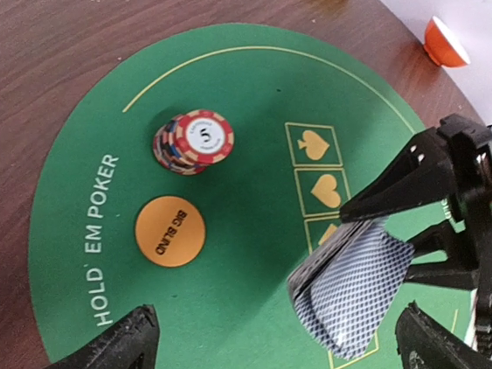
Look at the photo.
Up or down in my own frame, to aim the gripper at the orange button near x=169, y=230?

In the gripper frame, pointing straight at the orange button near x=169, y=230 requires the gripper to move down.

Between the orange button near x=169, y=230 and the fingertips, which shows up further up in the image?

In the image, the orange button near x=169, y=230 appears further up.

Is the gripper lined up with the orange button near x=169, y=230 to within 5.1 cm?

No.

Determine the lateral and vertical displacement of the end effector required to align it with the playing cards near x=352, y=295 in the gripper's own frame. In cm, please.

In gripper coordinates, pointing the fingers straight at the playing cards near x=352, y=295 calls for a shift of 4.1 cm right and 3.5 cm down.

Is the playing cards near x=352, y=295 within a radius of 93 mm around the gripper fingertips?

Yes.

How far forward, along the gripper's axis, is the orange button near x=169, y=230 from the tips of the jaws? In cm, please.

Ignoring sideways offset, the orange button near x=169, y=230 is ahead of the fingertips along the gripper's axis by 9.3 cm.

